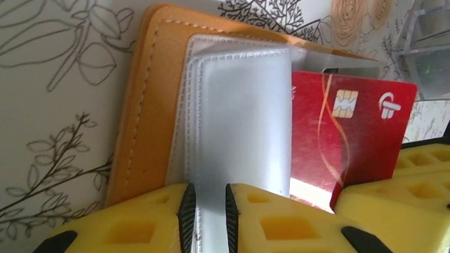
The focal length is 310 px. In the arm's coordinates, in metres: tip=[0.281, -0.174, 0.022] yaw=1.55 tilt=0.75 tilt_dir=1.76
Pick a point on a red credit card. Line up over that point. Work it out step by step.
Red credit card: at (350, 119)
Spot straight below the gripper: (206, 195)
Offset right in the picture ~ 0.061 m
Offset up in the picture ~ 0.012 m
Picture right, in the arm's axes = (cos(yaw), sin(yaw)) = (cos(1.55), sin(1.55)) = (0.021, 1.000)
Picture up, in the arm's axes = (-sin(yaw), cos(yaw)) = (-1.000, 0.021)
Move = offset right * picture right + offset up * picture up = 0.061 * (0.021, 1.000) + 0.012 * (-1.000, 0.021) = (-0.011, 0.061) m
Goal = tip + move = (0.281, -0.174) + (-0.011, 0.061) = (0.270, -0.113) m
Distance to move = sqrt((-0.011)**2 + 0.061**2) = 0.062 m
Already lined up (within 0.02 m)? 0.062 >= 0.02, so no
